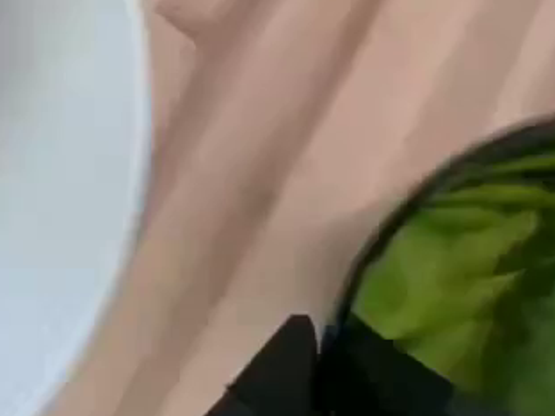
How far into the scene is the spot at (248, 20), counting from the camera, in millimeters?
260 mm
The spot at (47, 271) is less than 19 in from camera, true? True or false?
true
